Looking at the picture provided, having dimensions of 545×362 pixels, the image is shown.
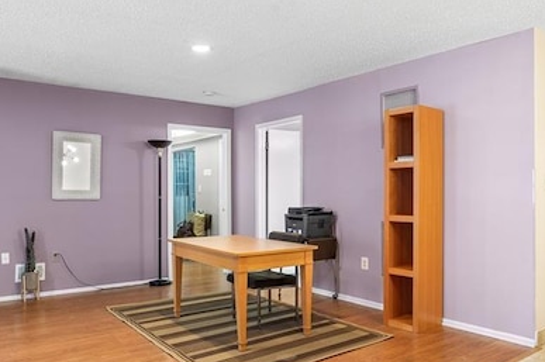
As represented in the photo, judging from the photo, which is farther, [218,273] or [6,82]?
[218,273]

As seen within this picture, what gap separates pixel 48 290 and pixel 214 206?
3.52 metres

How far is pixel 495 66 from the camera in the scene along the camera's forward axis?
3636 millimetres

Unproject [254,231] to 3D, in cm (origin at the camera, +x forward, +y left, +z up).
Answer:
(643, 25, -72)

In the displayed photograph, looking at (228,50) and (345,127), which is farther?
(345,127)

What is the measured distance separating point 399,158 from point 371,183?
0.66 metres

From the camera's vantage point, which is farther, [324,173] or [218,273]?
[218,273]

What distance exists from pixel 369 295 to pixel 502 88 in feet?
7.68

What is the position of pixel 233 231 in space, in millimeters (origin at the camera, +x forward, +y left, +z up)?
(6709, 570, -753)

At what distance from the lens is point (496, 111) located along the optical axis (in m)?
3.62

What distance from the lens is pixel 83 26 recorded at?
11.6 ft

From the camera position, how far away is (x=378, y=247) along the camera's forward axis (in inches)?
181

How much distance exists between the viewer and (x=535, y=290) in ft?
10.9

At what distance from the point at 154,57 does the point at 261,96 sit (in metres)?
1.94

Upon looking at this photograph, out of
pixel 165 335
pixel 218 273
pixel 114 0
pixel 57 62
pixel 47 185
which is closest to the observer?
pixel 114 0

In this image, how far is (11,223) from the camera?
5.12 meters

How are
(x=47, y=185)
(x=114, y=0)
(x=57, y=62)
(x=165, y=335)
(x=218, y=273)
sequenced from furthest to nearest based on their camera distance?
1. (x=218, y=273)
2. (x=47, y=185)
3. (x=57, y=62)
4. (x=165, y=335)
5. (x=114, y=0)

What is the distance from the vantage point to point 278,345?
3370 millimetres

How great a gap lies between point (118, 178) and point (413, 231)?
3726 millimetres

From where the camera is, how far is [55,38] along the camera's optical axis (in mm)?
3826

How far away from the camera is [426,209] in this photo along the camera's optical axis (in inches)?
151

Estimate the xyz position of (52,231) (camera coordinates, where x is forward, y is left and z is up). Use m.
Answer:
(5.34, 2.51, -0.59)

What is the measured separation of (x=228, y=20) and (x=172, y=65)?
1.38 meters
